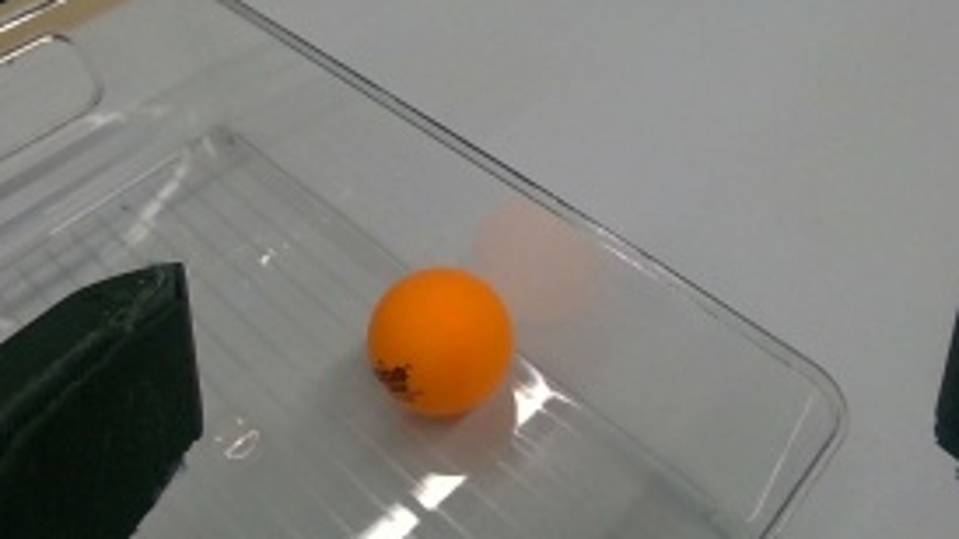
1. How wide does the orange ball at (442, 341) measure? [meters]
0.042 m.
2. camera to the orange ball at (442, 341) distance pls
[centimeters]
20.1 cm.
